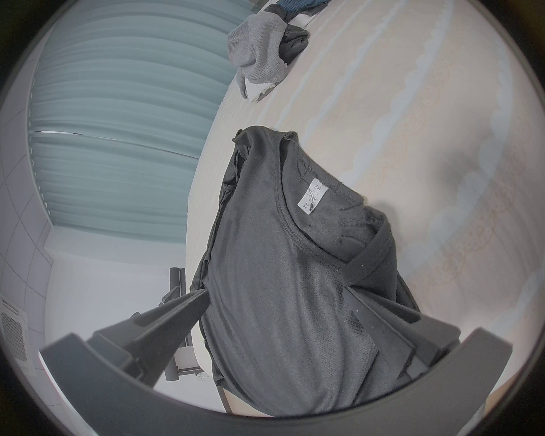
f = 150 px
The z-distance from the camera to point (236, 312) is 0.226 m.
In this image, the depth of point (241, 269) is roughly 0.228 m.
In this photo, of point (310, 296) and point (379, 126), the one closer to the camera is point (379, 126).
